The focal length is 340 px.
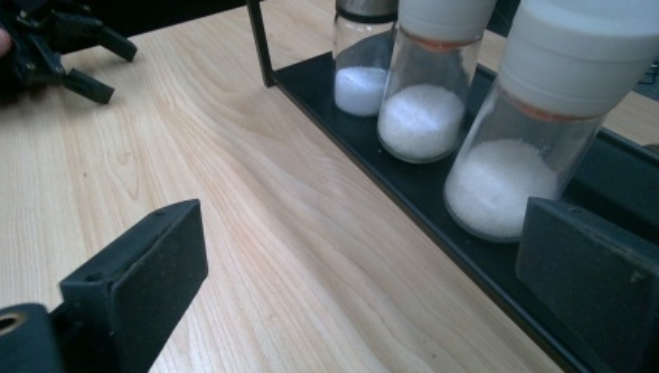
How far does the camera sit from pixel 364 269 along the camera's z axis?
0.224 meters

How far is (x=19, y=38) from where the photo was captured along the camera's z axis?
0.312 meters

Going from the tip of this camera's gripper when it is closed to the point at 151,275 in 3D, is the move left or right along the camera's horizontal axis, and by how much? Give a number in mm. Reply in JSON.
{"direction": "left", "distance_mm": 44}

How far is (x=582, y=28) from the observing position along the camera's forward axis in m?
0.123

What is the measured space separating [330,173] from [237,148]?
91 mm

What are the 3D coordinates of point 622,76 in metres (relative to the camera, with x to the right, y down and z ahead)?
(0.113, -0.042, 0.129)

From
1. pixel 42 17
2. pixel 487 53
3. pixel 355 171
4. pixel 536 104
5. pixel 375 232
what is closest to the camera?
pixel 536 104

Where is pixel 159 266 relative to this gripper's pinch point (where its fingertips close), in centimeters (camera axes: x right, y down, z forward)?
(-4.4, 1.0, -4.4)

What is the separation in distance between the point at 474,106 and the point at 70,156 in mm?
378

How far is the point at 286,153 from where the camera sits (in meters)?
0.302

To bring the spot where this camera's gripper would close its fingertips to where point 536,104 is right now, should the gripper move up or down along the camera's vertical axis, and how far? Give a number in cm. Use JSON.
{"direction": "up", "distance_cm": 4.3}

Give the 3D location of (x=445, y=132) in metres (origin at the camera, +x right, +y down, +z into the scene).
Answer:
(0.083, -0.039, 0.243)

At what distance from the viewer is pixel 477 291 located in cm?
21.1

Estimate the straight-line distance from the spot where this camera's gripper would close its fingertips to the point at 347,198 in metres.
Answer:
0.153

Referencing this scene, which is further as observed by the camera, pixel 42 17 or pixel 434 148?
pixel 42 17

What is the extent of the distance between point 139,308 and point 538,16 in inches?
6.46

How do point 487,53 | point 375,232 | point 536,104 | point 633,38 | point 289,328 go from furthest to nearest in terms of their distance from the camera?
point 487,53
point 375,232
point 289,328
point 536,104
point 633,38

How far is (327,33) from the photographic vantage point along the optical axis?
0.463 meters

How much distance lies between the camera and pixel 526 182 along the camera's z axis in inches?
7.09

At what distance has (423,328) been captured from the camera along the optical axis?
19.7 centimetres

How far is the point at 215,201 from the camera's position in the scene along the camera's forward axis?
0.267m

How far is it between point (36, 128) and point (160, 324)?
38.2cm

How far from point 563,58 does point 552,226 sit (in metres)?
0.087

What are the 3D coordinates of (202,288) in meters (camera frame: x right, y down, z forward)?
(-0.081, 0.065, 0.217)

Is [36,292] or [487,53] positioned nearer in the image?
[36,292]

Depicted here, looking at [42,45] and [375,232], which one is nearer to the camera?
[375,232]

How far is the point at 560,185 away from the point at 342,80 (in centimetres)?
18.4
